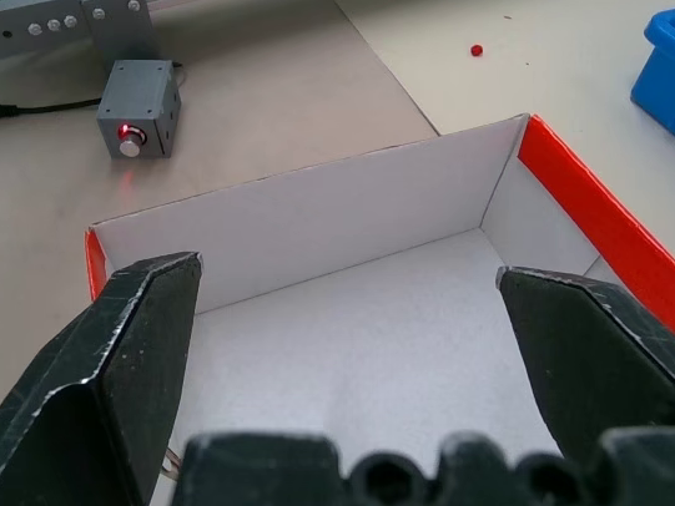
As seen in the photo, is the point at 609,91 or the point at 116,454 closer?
the point at 116,454

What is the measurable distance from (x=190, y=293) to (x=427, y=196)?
6.92 inches

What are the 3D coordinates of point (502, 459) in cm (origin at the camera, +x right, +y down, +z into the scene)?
(1.7, 2.1, 5.1)

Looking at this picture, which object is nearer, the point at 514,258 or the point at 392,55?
the point at 514,258

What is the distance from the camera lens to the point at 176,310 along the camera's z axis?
8.6 centimetres

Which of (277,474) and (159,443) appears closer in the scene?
(277,474)

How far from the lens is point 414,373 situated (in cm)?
23.8

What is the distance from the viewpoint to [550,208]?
237 millimetres

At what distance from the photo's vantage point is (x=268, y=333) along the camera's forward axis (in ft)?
0.813

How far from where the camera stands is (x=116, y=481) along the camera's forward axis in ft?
0.210

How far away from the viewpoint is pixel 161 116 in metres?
0.297

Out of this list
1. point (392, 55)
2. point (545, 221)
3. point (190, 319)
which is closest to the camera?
point (190, 319)

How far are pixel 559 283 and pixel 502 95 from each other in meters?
0.334

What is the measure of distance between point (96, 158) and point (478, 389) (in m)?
0.265

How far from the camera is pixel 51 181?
0.972 ft

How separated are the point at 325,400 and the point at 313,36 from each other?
1.011ft

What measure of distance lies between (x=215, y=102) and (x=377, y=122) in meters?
0.117

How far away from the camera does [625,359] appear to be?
0.221 ft

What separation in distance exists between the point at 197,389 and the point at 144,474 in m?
0.169

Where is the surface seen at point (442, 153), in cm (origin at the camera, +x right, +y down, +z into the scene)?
(4.8, -4.6, 23.0)

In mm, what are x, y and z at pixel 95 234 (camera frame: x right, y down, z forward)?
(-90, -7, 180)

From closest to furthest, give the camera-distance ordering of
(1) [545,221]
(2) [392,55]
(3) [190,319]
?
(3) [190,319] < (1) [545,221] < (2) [392,55]

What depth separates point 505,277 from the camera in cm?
10.4
